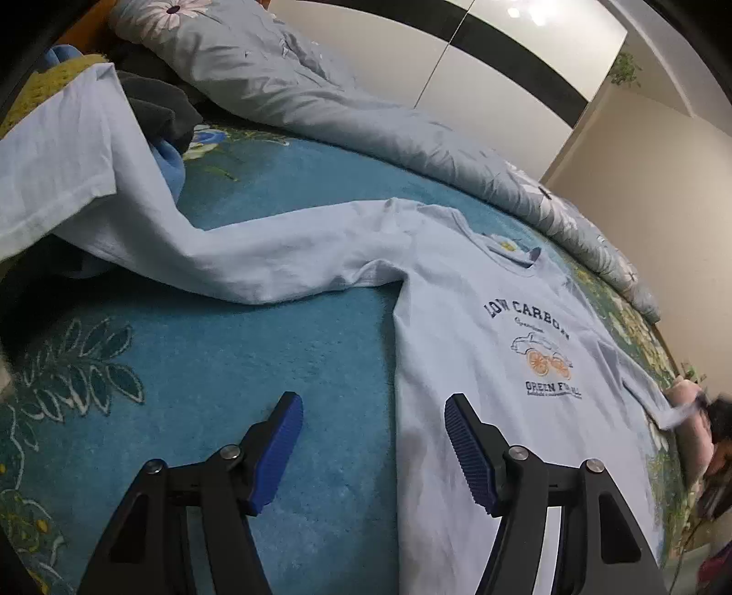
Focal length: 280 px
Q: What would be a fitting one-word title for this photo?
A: Laundry
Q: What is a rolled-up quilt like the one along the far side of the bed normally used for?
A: It is normally used to keep a person warm while they sleep.
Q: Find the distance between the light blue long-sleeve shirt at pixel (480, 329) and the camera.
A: The camera is separated from the light blue long-sleeve shirt at pixel (480, 329) by 21.2 cm.
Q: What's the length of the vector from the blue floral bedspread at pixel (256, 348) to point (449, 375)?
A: Between the blue floral bedspread at pixel (256, 348) and point (449, 375), the distance is 11.2 cm.
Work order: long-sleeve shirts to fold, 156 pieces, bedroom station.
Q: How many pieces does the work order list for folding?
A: 156 pieces
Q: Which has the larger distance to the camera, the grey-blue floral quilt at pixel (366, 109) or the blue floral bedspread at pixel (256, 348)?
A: Between the grey-blue floral quilt at pixel (366, 109) and the blue floral bedspread at pixel (256, 348), the object deeper in the scene is the grey-blue floral quilt.
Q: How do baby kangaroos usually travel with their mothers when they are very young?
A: They are carried in their mother's pouch.
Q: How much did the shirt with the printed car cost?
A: I can't tell the shirt's price from the photo.
